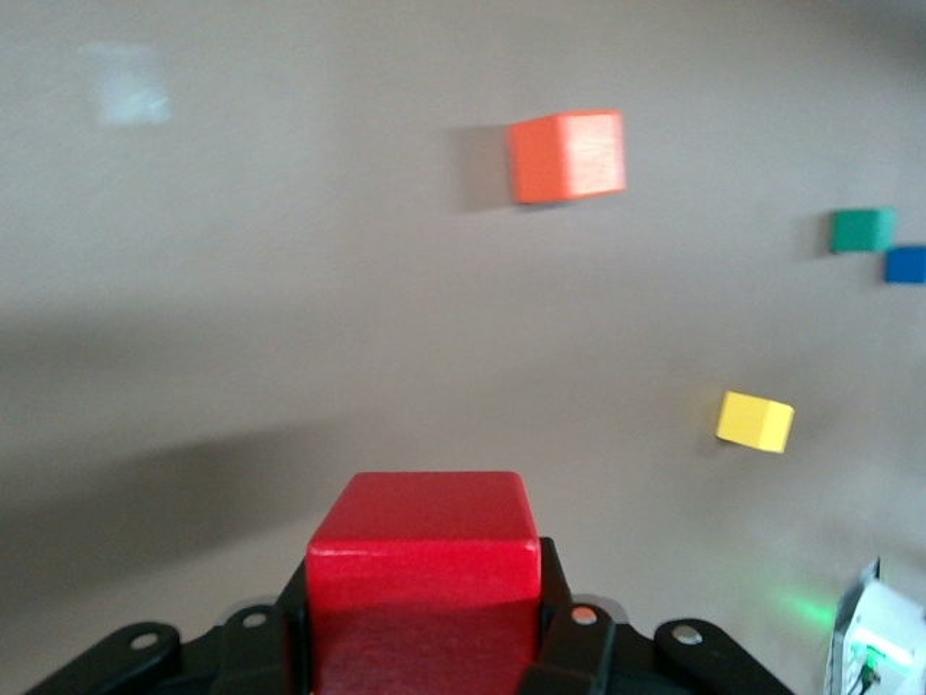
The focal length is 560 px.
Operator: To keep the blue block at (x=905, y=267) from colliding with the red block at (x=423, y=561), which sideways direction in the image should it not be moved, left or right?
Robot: left
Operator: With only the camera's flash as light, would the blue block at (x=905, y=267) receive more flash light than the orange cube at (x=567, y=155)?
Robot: no
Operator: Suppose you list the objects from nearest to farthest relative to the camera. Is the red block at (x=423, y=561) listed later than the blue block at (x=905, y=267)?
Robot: no
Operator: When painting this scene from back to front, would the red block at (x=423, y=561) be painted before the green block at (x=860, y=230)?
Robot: no
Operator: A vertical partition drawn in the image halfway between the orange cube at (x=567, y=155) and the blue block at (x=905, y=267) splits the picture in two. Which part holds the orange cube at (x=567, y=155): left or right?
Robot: left
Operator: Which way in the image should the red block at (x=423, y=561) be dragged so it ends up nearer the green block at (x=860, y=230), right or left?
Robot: right
